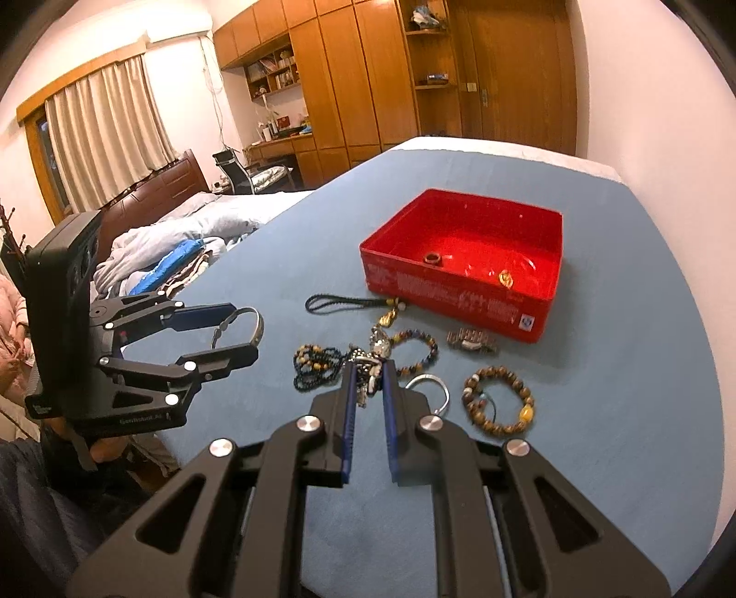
The nearer to the camera, of point (x=539, y=176) and point (x=505, y=114), is point (x=539, y=176).
The nearer to the camera, of point (x=179, y=95) and point (x=523, y=242), is point (x=523, y=242).
The nearer to the camera, of point (x=394, y=515) and point (x=553, y=121), is point (x=394, y=515).
The distance from the camera to point (x=498, y=471) is 6.2 centimetres.
Straight-line distance, point (x=179, y=95) to point (x=553, y=121): 383.8 centimetres.
